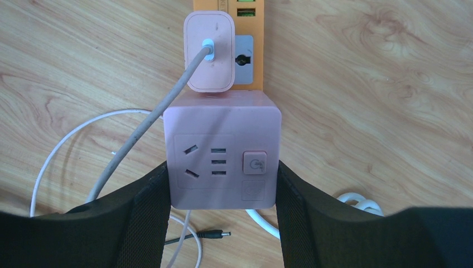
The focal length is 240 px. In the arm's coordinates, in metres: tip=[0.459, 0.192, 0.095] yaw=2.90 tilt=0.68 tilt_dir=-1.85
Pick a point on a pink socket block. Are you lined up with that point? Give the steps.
Pink socket block: pixel (222, 125)
Spot straight below the gripper: (224, 164)
Offset right in the picture ≈ -0.001 m
Offset up in the picture ≈ 0.029 m
Picture right, in the arm's axes = (cos(yaw), sin(yaw)) = (cos(2.90), sin(2.90)) = (-0.971, 0.239)
Picture up, in the arm's axes = (-sin(yaw), cos(yaw)) = (-0.239, -0.971)
Move = offset right × picture right + offset up × picture up = -0.001 × (-0.971, 0.239) + 0.029 × (-0.239, -0.971) = (-0.006, -0.028) m
Target = tip + move = (0.459, 0.192) + (-0.006, -0.028) = (0.453, 0.164) m
Length of the move = √((-0.006)² + (-0.028)²) = 0.029 m
Lined up (within 0.02 m)? 0.029 ≥ 0.02, so no
